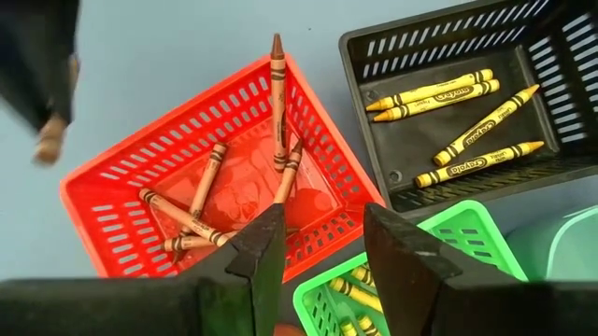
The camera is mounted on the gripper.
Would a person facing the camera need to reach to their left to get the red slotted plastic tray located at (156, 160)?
No
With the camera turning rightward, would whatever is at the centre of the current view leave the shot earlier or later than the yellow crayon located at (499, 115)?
Earlier
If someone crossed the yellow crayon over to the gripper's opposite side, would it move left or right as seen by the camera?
Left
